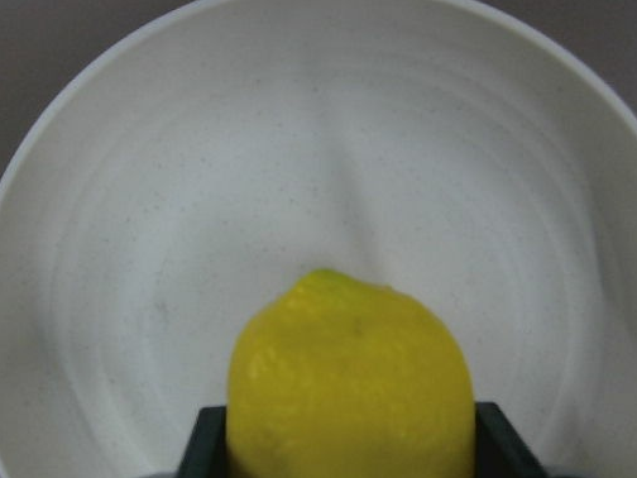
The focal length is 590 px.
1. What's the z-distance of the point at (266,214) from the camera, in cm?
17.5 cm
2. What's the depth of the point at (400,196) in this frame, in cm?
17.4 cm
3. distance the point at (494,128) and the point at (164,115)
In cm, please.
9.3 cm
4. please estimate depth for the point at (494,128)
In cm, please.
16.4 cm
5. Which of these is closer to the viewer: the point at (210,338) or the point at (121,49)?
the point at (121,49)
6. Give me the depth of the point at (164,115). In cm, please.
16.5 cm
